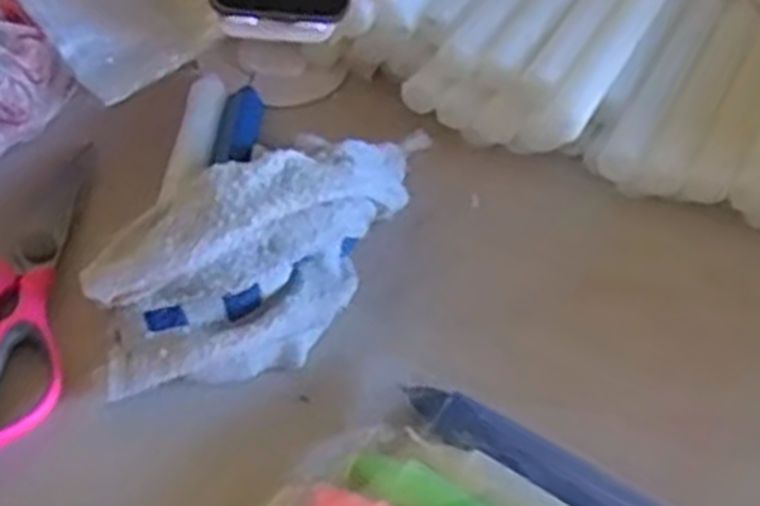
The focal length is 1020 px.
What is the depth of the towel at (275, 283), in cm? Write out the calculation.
Endpoints: (79, 277), (407, 202)
True span ≈ 15.9 cm
Span in the image = √((407 − 79)² + (277 − 202)²) = 336 px
Depth = focal length × true span / span in the image = 1020 × 15.9 / 336 = 48.3 cm
